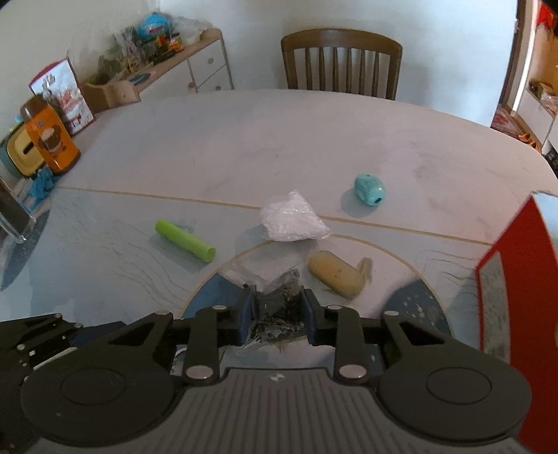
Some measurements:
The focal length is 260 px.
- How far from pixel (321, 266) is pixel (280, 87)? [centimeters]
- 111.9 centimeters
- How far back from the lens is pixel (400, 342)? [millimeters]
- 66 millimeters
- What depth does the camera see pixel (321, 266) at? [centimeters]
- 21.6 centimeters
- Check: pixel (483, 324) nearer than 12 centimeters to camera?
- no
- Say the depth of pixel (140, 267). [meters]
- 0.255 meters
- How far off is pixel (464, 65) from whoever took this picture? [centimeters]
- 70.8 centimeters
